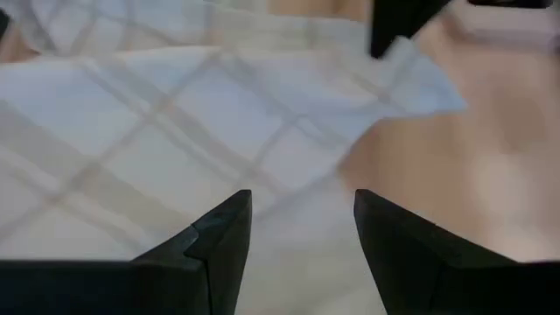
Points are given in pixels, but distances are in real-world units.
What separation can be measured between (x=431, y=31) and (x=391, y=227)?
40.1cm

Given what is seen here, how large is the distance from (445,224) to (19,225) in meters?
0.329

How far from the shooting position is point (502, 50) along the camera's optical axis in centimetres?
42.4

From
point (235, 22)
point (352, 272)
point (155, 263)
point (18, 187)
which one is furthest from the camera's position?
point (235, 22)

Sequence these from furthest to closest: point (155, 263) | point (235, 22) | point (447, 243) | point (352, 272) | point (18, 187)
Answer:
point (235, 22)
point (352, 272)
point (18, 187)
point (447, 243)
point (155, 263)

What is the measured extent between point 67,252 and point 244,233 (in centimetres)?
14.5

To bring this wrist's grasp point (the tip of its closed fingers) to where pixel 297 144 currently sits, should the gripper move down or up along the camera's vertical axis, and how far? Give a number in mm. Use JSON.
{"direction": "up", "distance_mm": 30}

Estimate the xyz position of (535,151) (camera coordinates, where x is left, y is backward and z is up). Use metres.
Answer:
(-0.326, -0.355, 0.007)

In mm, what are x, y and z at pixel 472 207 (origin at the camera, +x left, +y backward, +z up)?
(-199, -286, -51)

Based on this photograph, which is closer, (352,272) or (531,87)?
(352,272)

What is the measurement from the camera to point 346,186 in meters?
0.248

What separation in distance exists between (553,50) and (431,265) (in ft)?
2.075

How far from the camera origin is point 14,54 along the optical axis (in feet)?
0.655

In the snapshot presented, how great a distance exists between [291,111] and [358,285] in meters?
0.150

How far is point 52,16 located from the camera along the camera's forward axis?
0.220 meters

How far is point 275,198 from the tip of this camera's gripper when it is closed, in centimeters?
11.4

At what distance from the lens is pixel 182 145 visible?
8.43 inches

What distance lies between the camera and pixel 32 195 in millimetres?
173

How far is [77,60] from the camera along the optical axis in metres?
0.179

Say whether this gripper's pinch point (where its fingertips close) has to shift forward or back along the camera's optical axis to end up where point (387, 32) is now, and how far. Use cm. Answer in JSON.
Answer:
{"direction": "forward", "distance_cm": 5.7}

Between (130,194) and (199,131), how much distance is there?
0.067m

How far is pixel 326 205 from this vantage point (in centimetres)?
23.4

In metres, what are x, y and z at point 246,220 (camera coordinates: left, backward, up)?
(0.010, -0.089, -0.020)

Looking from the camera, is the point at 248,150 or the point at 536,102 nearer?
the point at 248,150

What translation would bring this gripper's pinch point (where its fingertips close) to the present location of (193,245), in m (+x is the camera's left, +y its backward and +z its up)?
(0.029, 0.046, -0.001)

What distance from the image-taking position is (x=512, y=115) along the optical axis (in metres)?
0.370

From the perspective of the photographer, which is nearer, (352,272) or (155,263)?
(155,263)
